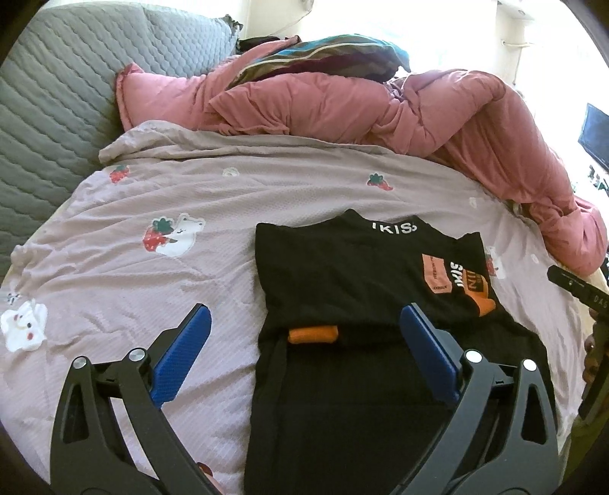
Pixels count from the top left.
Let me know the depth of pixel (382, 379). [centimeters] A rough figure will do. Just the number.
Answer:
18
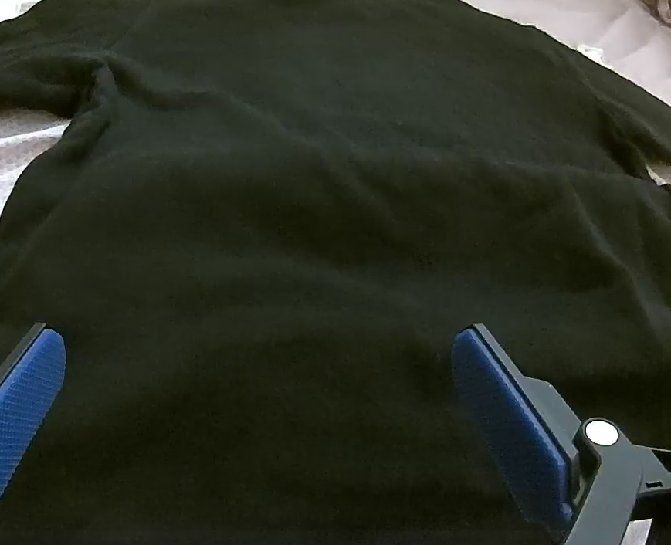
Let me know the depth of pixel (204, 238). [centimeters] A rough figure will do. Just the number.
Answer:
18
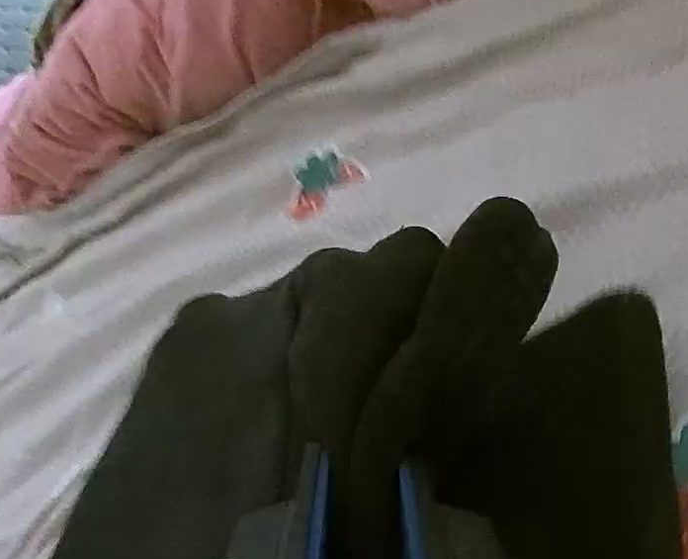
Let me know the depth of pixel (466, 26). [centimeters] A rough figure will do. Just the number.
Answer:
36
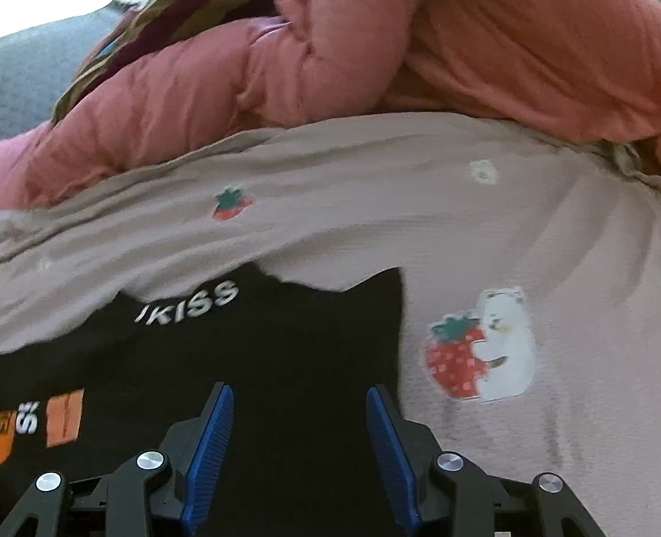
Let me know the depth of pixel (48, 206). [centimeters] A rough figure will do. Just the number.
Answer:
46
